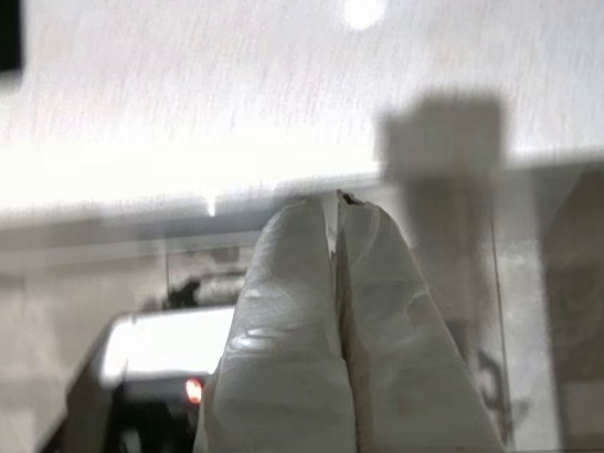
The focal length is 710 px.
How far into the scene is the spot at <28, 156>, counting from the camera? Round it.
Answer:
about 0.52 meters
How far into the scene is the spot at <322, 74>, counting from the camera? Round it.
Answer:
about 0.49 meters
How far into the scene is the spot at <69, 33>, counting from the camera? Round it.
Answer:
about 0.53 meters
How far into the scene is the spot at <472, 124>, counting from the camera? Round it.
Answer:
about 0.47 meters
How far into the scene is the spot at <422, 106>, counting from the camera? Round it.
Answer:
about 0.47 meters
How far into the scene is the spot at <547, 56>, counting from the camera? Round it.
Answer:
about 0.46 meters
